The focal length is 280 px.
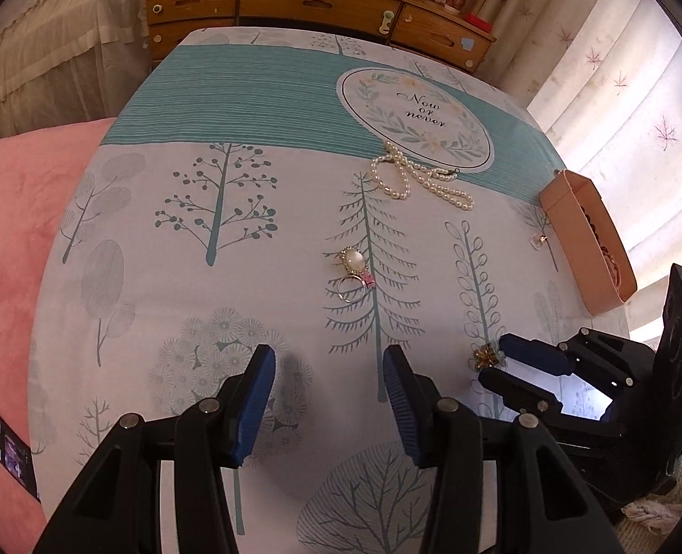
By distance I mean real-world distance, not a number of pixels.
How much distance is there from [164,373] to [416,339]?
149 mm

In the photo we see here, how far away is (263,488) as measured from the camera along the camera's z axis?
11.4 centimetres

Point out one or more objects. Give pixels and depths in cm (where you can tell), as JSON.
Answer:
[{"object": "pink blanket", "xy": [11, 243]}, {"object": "pearl necklace", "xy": [418, 178]}, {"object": "pink stone", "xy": [354, 286], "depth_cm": 17.2}, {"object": "pale oval ring", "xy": [352, 261]}]

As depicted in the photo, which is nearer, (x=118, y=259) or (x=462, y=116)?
(x=118, y=259)

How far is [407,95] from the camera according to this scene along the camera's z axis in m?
0.291

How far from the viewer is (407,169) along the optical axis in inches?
8.83

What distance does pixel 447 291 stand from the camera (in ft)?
0.614

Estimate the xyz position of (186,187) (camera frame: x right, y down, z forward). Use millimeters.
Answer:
(-109, -63, 170)

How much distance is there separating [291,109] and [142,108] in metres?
0.157

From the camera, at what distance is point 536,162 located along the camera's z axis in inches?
12.83

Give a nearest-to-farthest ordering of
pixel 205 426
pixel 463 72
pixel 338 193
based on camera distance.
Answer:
pixel 205 426 < pixel 338 193 < pixel 463 72

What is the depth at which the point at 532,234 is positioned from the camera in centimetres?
24.4

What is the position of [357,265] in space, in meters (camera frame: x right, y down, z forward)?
(0.010, -0.007, 0.172)

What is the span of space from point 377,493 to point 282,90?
1.124 feet

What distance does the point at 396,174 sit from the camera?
8.69 inches

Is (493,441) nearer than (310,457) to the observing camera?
Yes

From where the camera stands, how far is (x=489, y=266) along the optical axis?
0.682ft

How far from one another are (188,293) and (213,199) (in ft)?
0.222
